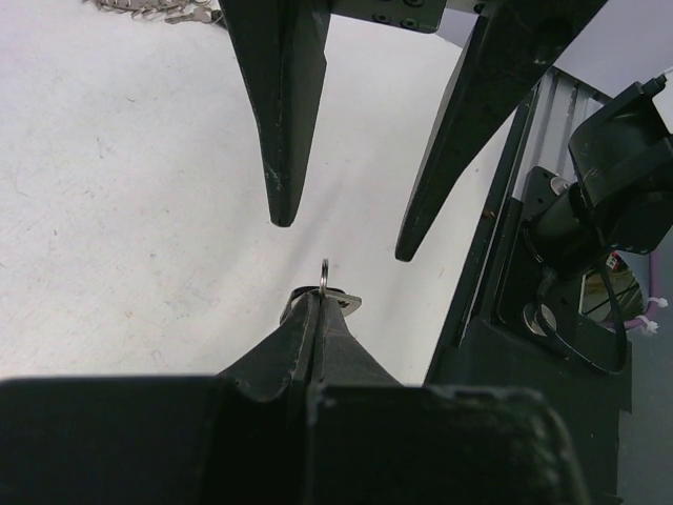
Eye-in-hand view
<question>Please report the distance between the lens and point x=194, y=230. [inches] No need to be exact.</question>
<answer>12 in.</answer>
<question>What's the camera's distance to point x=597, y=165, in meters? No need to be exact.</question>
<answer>0.27 m.</answer>
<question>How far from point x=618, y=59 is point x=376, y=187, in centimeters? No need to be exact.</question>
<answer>38 cm.</answer>
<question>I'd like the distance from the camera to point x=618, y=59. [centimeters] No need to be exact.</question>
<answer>50 cm.</answer>
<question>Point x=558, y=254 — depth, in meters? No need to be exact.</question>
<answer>0.34 m.</answer>
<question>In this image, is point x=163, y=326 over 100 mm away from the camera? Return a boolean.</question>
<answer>True</answer>
